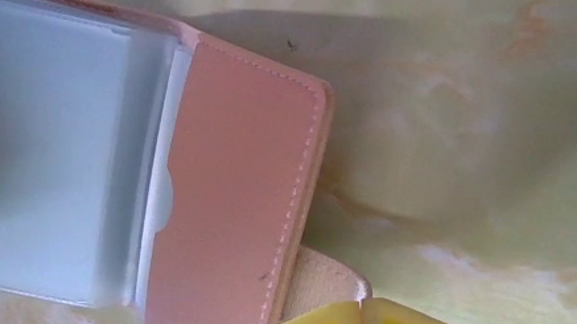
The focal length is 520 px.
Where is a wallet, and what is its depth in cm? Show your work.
Location: (143, 173)
Endpoints: (102, 306), (173, 19)
Size in pixels = sqrt((173 - 102)^2 + (306 - 19)^2) = 296 px
Actual size ≈ 9.7 cm
Distance = focal length * actual size / size in pixels = 520 * 9.7 / 296 = 17.0 cm
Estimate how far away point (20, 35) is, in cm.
15.3
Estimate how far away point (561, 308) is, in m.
0.11
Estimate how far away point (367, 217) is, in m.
0.14
